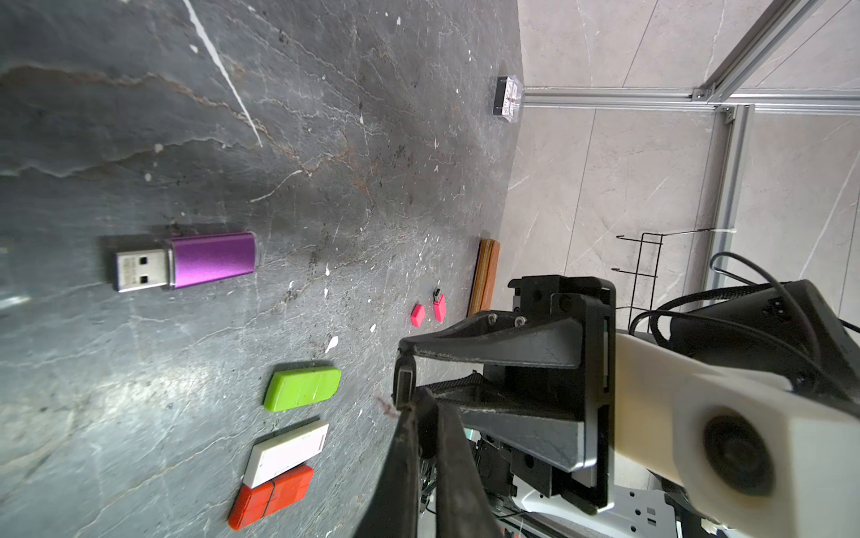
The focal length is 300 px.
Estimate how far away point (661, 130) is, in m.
0.738
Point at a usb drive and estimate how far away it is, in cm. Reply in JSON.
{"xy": [204, 258], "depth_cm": 11.3}
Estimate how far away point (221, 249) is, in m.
0.119
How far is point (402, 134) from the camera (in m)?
0.245
